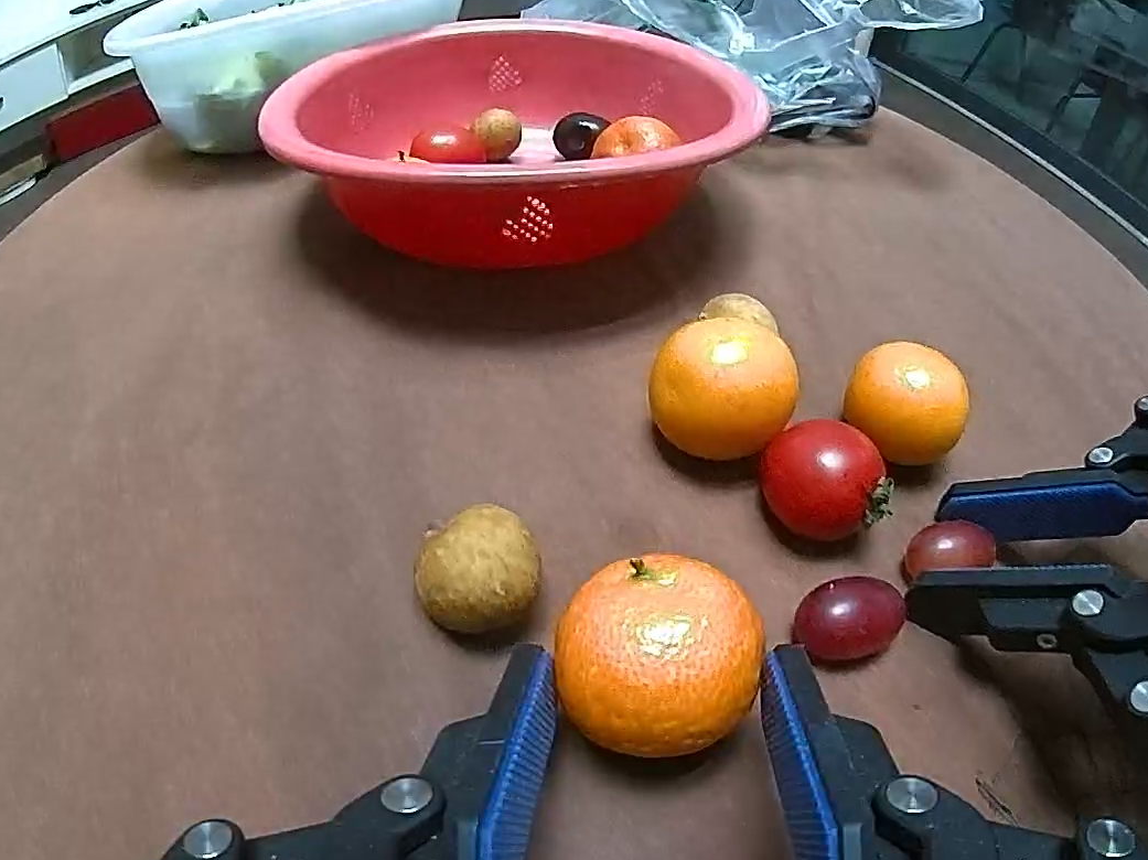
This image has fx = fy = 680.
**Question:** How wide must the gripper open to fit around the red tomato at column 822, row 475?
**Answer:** 3.1cm

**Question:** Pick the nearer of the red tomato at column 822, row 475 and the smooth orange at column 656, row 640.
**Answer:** the smooth orange

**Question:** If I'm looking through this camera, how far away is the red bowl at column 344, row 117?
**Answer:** 23.8cm

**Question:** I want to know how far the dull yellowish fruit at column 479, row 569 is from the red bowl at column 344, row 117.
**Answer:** 22.7cm

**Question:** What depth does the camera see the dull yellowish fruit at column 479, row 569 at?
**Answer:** 13.5cm

